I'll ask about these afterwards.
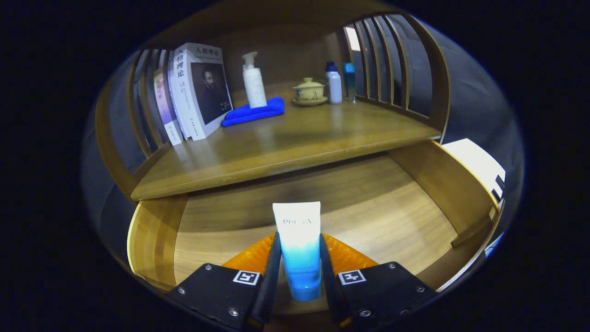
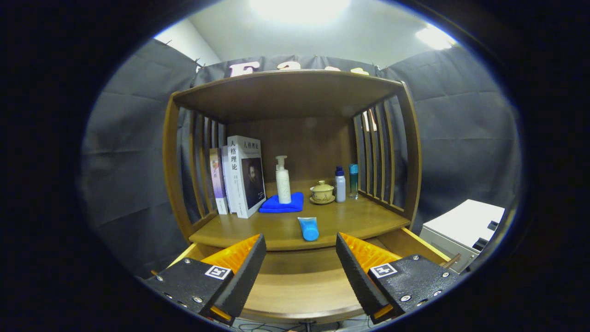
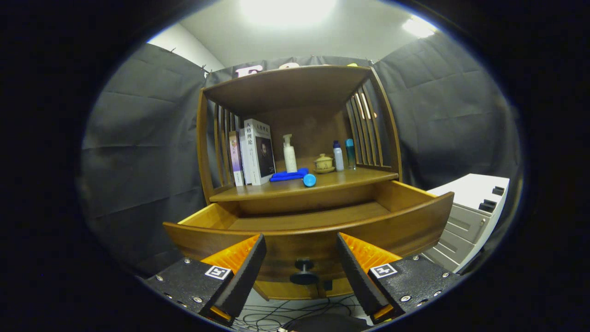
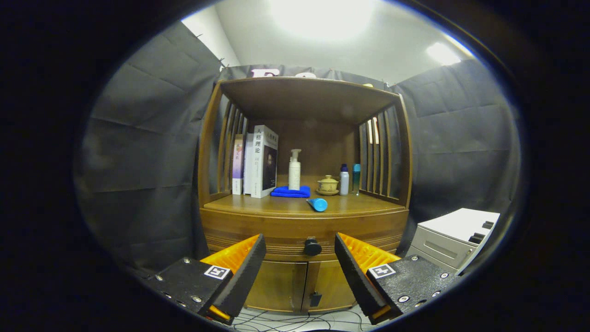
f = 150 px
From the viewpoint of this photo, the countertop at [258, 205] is 15.1 inches away.
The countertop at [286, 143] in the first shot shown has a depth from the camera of 6.6 inches.
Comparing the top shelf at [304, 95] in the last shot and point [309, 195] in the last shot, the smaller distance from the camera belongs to the top shelf at [304, 95] in the last shot.
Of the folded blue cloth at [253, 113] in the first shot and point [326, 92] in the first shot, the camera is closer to the folded blue cloth at [253, 113] in the first shot.
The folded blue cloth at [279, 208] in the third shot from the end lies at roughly 17.2 inches from the camera.
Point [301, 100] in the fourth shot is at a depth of 17.6 inches.
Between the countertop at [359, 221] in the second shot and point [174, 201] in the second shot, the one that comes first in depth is point [174, 201] in the second shot.
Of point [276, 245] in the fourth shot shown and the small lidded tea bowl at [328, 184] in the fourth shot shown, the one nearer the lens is point [276, 245] in the fourth shot shown.
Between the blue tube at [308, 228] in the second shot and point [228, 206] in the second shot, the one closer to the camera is the blue tube at [308, 228] in the second shot.
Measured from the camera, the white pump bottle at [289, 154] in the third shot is 22.8 inches away.
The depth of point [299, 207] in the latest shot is 15.2 inches.
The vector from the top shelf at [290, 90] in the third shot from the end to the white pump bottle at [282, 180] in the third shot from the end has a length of 12.1 inches.
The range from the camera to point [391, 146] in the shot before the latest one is 13.7 inches.
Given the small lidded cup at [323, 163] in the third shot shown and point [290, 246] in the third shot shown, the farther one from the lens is the small lidded cup at [323, 163] in the third shot shown.
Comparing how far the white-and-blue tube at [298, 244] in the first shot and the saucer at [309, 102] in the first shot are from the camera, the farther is the saucer.
